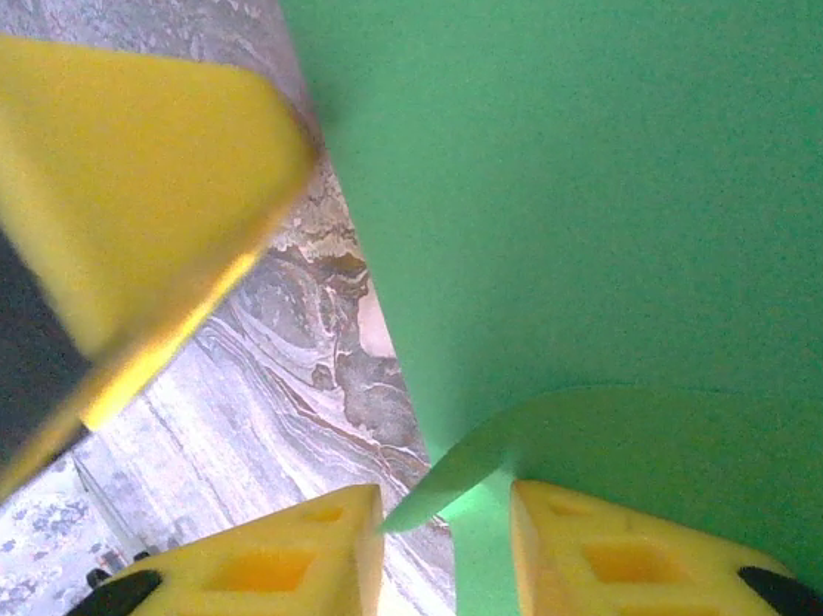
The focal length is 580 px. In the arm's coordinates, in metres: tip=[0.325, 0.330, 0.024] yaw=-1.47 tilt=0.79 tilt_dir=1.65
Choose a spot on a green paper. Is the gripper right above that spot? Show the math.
Green paper: pixel (808, 482)
Spot straight below the gripper: (457, 504)
Error right in the image ~ 0.043 m
Error up in the image ~ 0.028 m
Image right, in the arm's axes = (cos(yaw), sin(yaw)) = (cos(-1.47), sin(-1.47)) = (0.101, -0.995)
Image up, in the arm's axes = (-sin(yaw), cos(yaw)) = (0.995, 0.101)
Move = error right * image right + error up * image up = 0.043 * (0.101, -0.995) + 0.028 * (0.995, 0.101) = (0.032, -0.040) m
Target = tip + move = (0.325, 0.330) + (0.032, -0.040) = (0.357, 0.290) m
Length of the move = sqrt(0.032**2 + (-0.040)**2) = 0.051 m
Lined up (within 0.02 m)? 0.051 >= 0.02, so no
